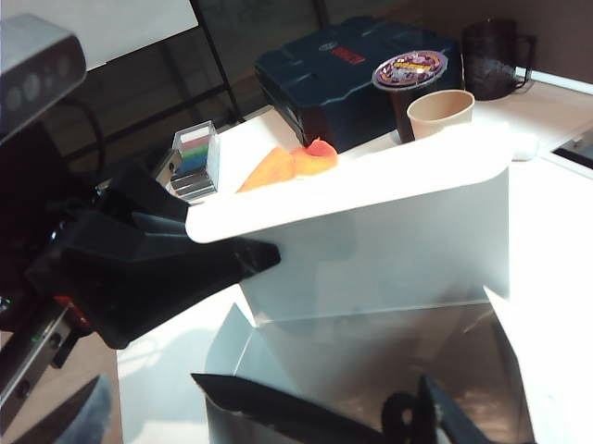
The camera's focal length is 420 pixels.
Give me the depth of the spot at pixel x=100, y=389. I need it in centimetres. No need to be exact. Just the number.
9
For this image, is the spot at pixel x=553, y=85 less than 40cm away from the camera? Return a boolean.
false
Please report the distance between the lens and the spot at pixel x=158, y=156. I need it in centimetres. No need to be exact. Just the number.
26
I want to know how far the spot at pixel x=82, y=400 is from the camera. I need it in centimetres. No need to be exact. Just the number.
8
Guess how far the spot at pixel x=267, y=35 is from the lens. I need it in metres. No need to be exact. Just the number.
2.71
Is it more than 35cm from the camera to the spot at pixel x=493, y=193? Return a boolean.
false
